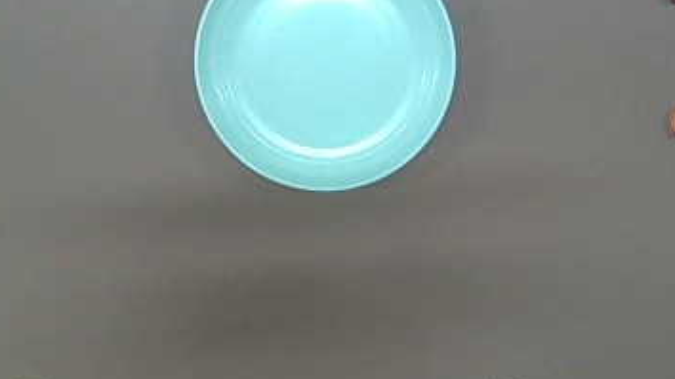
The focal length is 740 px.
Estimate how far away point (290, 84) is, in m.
0.579
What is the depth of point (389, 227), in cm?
60.3
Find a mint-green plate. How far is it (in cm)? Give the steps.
Position in the image: (325, 39)
Opposite edges: (195, 60), (454, 60)
Apparent size = 454 - 195 = 259 px
Physical size ≈ 19.6 cm
Depth = focal length × physical size / apparent size = 740 × 19.6 / 259 = 56.0 cm
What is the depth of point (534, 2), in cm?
57.9
